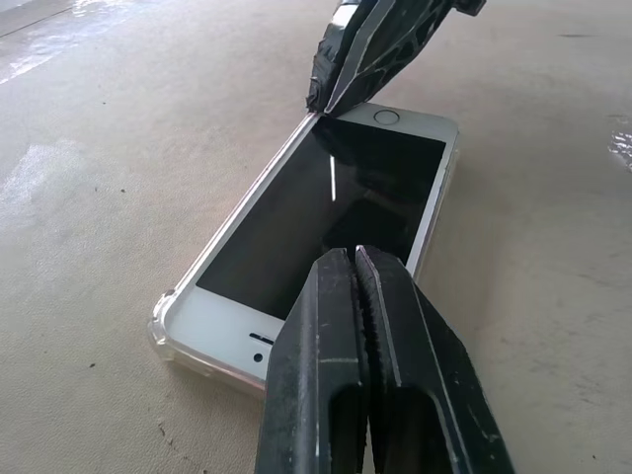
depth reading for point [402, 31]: 135 mm
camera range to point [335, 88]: 144 mm
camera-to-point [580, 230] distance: 134 mm
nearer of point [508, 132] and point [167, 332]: point [167, 332]
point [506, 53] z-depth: 217 mm
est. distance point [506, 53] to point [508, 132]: 80 mm
